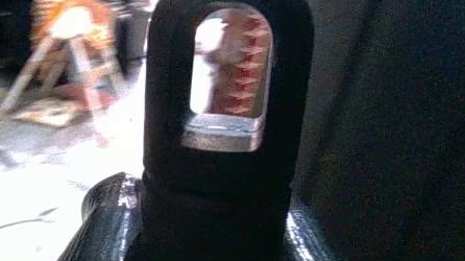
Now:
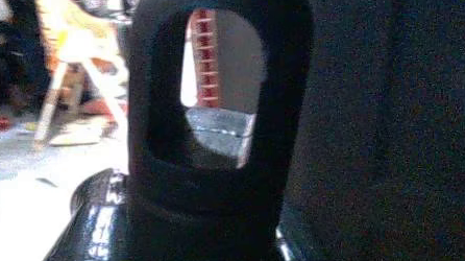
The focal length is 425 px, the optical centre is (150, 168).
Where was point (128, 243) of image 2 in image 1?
on the gripper
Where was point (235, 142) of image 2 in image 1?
moved
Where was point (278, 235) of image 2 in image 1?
on the gripper
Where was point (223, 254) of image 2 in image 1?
on the gripper
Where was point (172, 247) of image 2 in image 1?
on the gripper
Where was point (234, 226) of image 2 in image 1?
on the gripper
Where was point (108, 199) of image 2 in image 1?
on the gripper
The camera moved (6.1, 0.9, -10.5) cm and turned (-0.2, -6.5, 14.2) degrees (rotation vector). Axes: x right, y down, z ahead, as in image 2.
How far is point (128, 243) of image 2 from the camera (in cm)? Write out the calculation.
Match in image 1: it moves with the camera, so can't triangulate
Depth ~ 6.7 cm
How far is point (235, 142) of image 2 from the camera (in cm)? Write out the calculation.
Match in image 1: it moved, so can't triangulate
Depth ~ 6.2 cm
